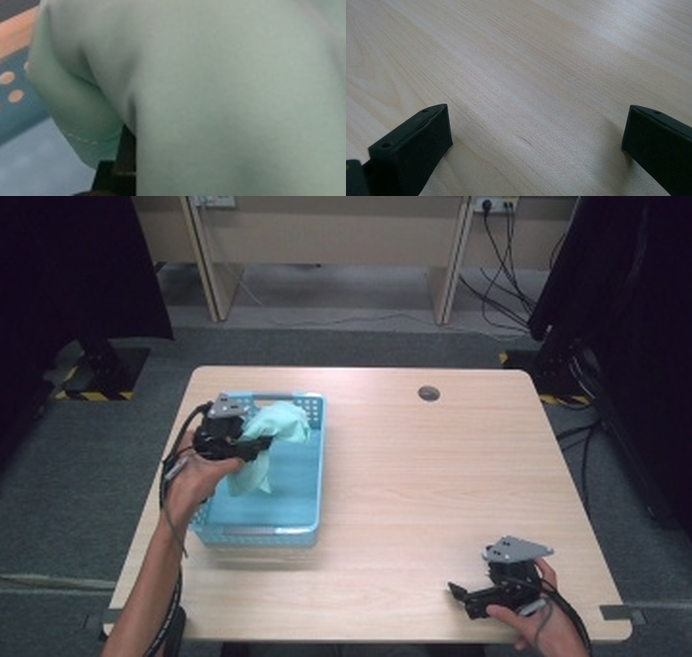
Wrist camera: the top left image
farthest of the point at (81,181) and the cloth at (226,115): the point at (81,181)
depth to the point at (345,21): 8.9 centimeters
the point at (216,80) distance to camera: 7.1 centimeters
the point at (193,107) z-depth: 7.1 centimeters
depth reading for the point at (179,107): 7.3 centimeters
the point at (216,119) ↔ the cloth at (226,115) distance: 0.2 centimeters
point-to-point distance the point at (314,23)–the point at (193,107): 2.8 centimeters
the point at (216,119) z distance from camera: 6.9 centimeters
